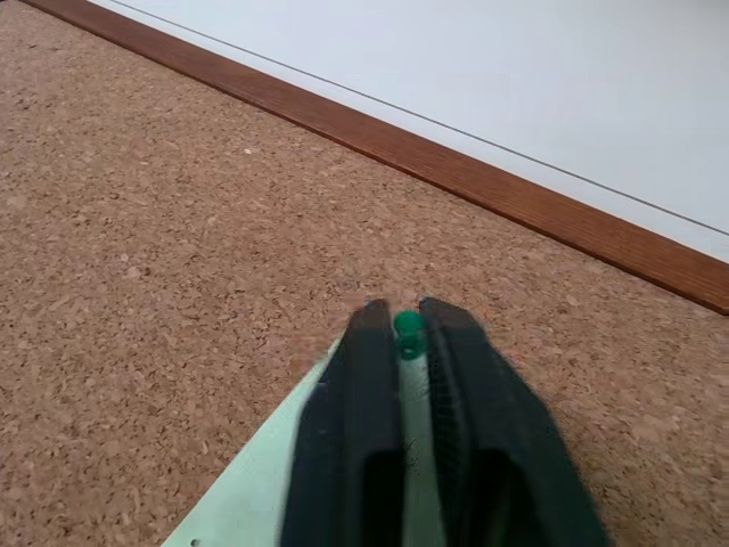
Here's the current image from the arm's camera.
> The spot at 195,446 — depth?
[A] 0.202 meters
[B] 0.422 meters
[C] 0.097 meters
C
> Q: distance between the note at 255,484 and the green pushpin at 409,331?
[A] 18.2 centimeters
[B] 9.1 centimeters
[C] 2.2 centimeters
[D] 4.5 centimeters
D
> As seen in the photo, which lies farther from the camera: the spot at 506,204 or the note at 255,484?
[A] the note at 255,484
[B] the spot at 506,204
B
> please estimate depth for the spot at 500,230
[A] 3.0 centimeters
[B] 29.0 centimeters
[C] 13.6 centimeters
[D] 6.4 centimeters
C
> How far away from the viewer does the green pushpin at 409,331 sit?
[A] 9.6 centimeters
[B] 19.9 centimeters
A
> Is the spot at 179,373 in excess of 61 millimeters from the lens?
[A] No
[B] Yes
B
